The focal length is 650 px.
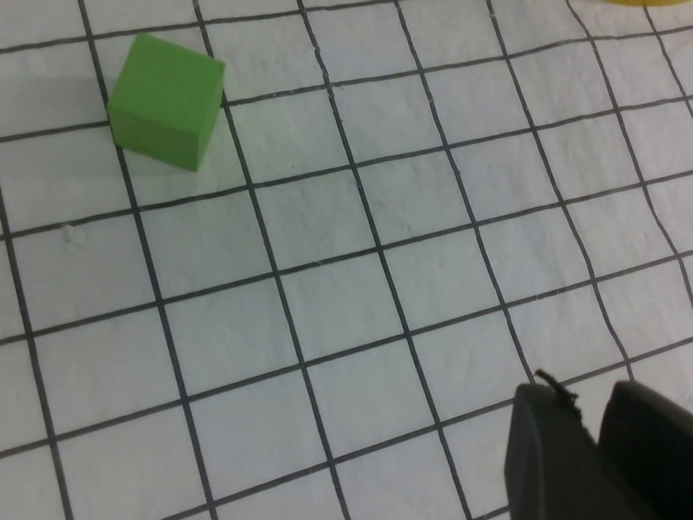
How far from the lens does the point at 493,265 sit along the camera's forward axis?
0.974 ft

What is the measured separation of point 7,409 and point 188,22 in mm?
175

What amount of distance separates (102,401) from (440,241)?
0.155 m

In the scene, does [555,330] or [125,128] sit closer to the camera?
[125,128]

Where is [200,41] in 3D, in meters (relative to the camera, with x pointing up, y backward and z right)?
(0.096, -0.286, -0.064)

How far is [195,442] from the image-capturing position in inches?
9.59

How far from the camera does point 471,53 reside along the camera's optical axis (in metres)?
0.322

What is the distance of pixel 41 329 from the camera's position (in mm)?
240

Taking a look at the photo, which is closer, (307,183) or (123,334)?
(123,334)

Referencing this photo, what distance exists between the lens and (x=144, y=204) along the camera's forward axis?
0.262m

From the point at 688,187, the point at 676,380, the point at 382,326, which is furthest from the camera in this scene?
the point at 688,187

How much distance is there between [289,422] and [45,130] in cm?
15.1

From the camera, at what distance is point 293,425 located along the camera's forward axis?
0.255 m

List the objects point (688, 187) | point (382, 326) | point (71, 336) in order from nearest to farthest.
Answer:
point (71, 336)
point (382, 326)
point (688, 187)

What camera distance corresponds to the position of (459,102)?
314 millimetres

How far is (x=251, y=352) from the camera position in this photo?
258 mm

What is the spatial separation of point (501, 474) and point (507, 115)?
0.166m

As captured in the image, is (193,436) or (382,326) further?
(382,326)

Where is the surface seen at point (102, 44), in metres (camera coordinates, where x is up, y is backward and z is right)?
(0.091, -0.274, -0.103)

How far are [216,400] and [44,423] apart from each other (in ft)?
0.202

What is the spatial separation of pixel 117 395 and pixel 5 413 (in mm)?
38

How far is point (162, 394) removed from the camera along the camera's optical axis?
0.245 meters

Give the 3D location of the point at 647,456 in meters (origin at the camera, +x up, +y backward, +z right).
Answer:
(-0.031, -0.103, 0.047)
